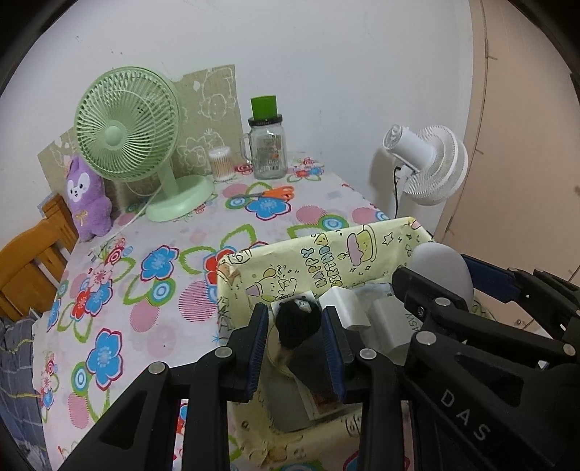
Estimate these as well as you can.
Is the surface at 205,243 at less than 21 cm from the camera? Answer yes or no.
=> No
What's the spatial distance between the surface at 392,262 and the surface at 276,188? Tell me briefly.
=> Roughly 29.9 cm.
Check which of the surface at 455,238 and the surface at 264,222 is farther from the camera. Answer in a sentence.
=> The surface at 455,238 is deeper.
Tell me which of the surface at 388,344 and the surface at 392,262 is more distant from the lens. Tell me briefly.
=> Probably the surface at 392,262.
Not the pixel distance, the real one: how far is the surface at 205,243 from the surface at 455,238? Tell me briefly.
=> Somewhere around 130.5 cm.
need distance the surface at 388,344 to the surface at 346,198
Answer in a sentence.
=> They're about 29.4 cm apart.
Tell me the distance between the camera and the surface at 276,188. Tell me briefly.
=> 45.0 cm, roughly.
